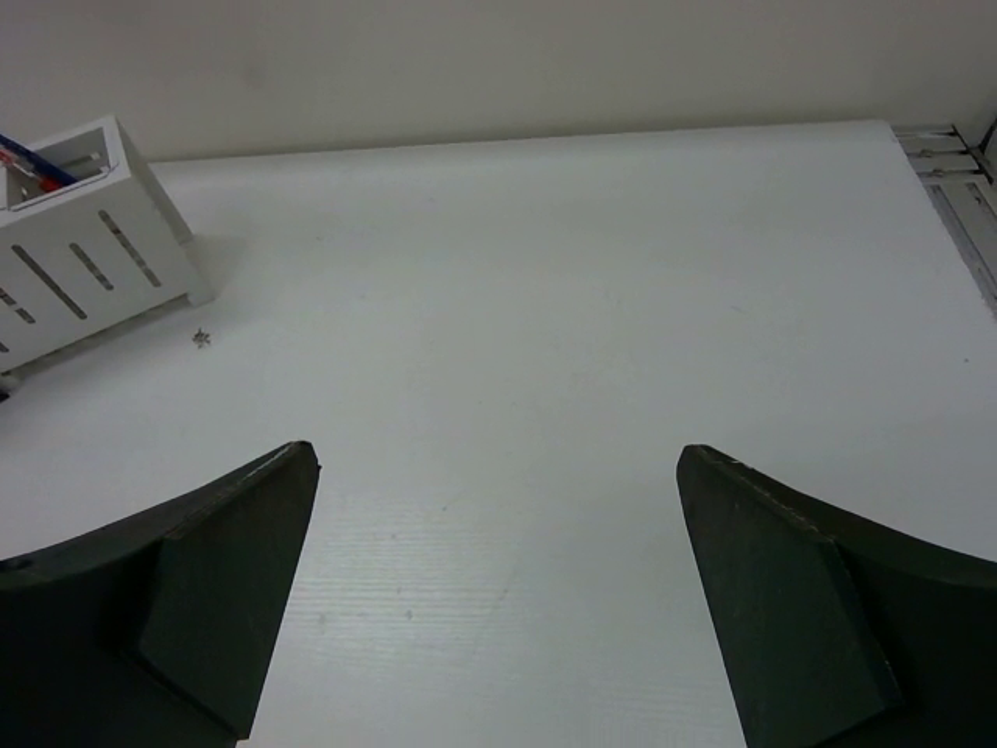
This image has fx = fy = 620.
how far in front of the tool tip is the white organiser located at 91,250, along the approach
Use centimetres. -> Approx. 28.5 centimetres.
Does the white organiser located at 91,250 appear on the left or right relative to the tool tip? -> Looks like left.
